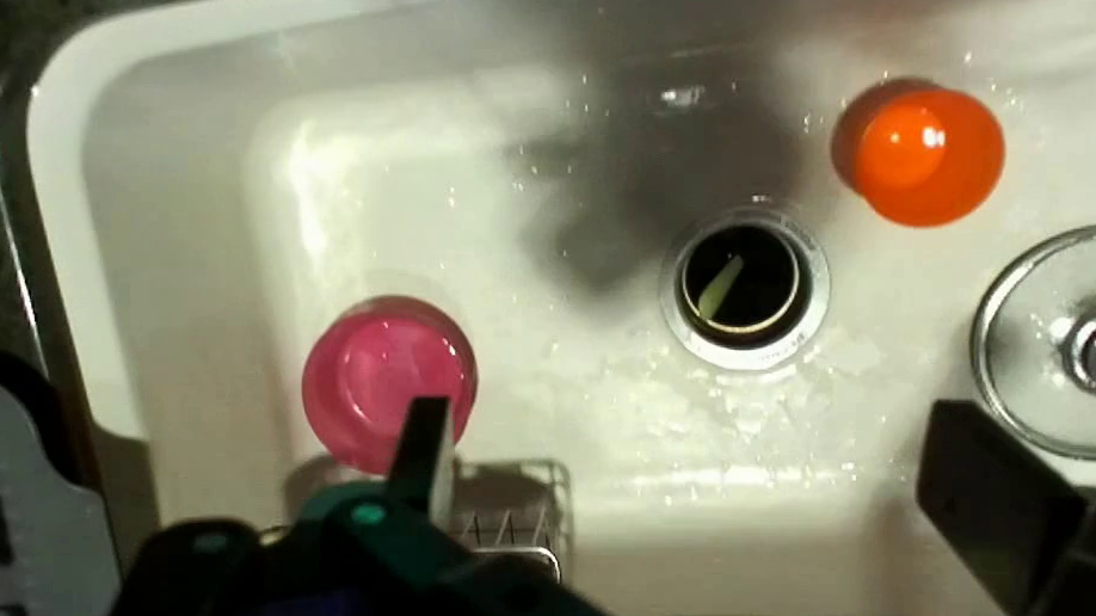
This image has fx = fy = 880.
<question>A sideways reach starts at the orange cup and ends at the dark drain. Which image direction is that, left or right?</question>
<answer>left</answer>
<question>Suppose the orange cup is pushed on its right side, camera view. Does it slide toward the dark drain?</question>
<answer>yes</answer>
